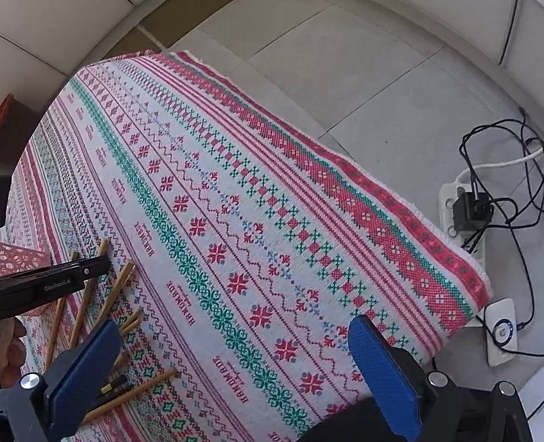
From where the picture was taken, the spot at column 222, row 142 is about 221 millimetres away.
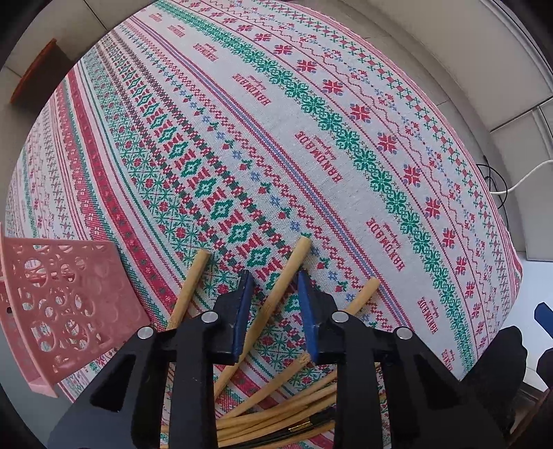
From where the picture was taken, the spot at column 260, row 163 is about 111 millimetres away.
